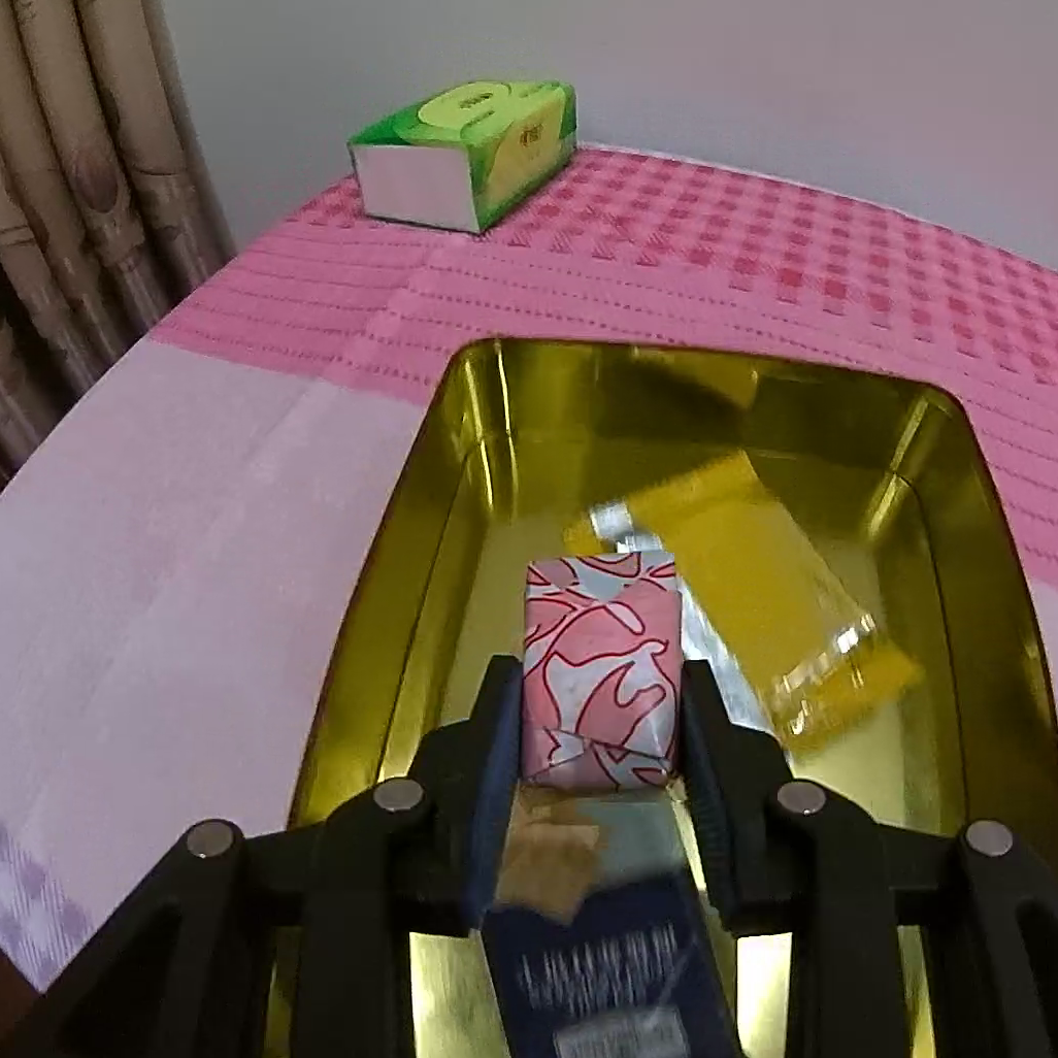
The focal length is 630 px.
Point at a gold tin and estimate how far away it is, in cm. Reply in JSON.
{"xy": [1001, 579], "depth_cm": 15.5}
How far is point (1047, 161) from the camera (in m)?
0.30
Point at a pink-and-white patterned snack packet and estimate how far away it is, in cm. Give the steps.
Location: (601, 671)
Endpoints: (524, 671), (681, 671)
Size in pixels = 681 − 524 = 157 px
Physical size ≈ 2.8 cm
Depth = focal length × physical size ÷ size in pixels = 630 × 2.8 ÷ 157 = 11.2 cm
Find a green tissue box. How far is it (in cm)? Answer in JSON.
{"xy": [470, 151], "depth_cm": 30.5}
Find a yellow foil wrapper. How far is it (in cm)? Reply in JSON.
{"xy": [774, 589], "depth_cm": 17.6}
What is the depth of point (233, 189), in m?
0.61
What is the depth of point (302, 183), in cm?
57.3
